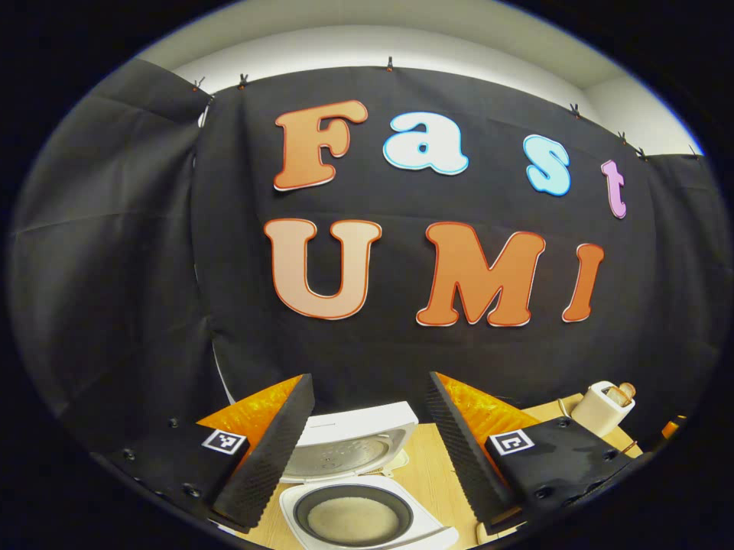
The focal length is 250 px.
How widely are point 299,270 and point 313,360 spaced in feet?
1.09

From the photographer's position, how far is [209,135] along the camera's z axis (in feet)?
1.98

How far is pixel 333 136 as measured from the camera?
1.943ft

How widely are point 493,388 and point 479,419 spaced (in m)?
0.79

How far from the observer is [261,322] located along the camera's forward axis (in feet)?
2.49

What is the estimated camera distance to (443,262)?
0.61 meters

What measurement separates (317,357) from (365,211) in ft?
1.72

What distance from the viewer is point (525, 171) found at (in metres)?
0.55

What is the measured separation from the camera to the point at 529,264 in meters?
0.59

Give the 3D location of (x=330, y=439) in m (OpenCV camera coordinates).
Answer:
(-0.039, 0.196, 0.200)

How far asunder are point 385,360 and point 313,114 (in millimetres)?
883

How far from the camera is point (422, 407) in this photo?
2.345 ft

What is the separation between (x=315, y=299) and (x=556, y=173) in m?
0.89

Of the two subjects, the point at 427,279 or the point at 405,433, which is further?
the point at 427,279

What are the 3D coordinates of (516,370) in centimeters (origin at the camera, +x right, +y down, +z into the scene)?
(50.5, 36.8, 65.4)

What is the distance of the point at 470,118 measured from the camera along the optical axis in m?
0.55

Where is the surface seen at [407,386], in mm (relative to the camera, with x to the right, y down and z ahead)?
(129, 406, 703)

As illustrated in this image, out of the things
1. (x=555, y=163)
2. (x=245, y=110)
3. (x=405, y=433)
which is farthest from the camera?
(x=245, y=110)

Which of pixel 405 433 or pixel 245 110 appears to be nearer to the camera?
pixel 405 433

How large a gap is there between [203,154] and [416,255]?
0.82 meters

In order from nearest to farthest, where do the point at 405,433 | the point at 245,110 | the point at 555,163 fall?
1. the point at 405,433
2. the point at 555,163
3. the point at 245,110

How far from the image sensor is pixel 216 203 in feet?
2.17

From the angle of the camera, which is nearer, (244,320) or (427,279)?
(427,279)
